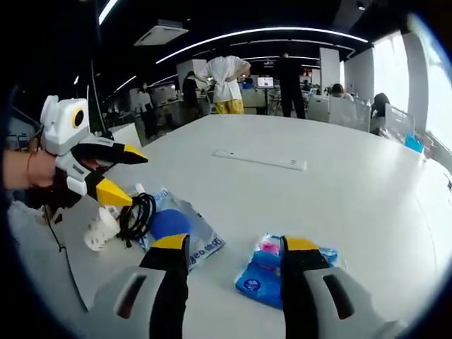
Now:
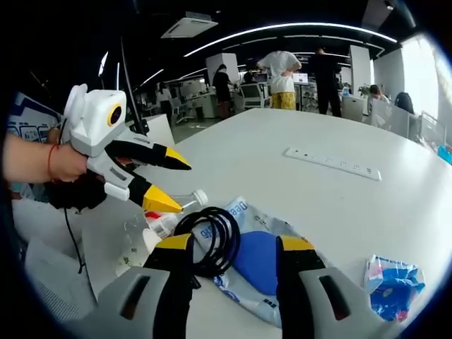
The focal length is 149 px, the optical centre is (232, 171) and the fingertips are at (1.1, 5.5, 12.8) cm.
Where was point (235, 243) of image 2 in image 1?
[152, 216]
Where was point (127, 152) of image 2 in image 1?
[91, 154]
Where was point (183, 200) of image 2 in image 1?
[127, 190]
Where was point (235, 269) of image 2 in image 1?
[151, 233]
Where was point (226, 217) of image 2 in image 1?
[150, 199]
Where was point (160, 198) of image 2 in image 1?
[111, 189]
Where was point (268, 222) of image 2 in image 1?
[178, 203]
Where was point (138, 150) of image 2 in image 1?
[101, 150]
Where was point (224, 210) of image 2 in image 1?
[150, 195]
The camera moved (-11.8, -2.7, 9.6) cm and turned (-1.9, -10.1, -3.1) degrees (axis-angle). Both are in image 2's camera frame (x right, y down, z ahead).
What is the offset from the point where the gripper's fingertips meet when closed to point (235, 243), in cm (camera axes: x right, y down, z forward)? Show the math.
Match in image 1: (152, 216)
Lens distortion: too large to triangulate
Depth by eye ≈ 18.4 cm
Right of the camera ≈ 0.4 cm
Down from the camera ≈ 9.7 cm
Offset = (right, down, depth) − fingertips = (0.4, 9.7, 18.4) − (1.1, 5.5, 12.8) = (-0.7, 4.2, 5.6) cm
Between the fingers? no
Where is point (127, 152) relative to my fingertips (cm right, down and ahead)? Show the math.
Match in image 1: (91, 154)
Lens distortion: too large to triangulate
Depth by eye ≈ 17.0 cm
Right of the camera ≈ -14.7 cm
Down from the camera ≈ -2.6 cm
Offset = (right, down, depth) − fingertips = (-14.7, -2.6, 17.0) − (1.1, 5.5, 12.8) = (-15.8, -8.1, 4.2) cm
Between the fingers? no
